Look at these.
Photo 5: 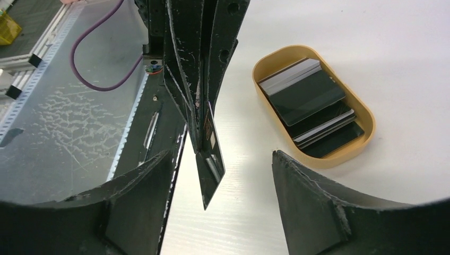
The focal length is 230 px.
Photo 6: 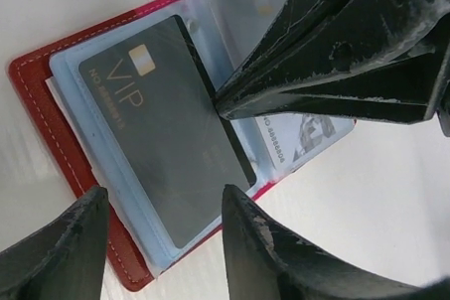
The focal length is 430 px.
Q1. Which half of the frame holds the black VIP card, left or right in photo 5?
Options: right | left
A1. right

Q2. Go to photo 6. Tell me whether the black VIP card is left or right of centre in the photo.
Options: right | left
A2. left

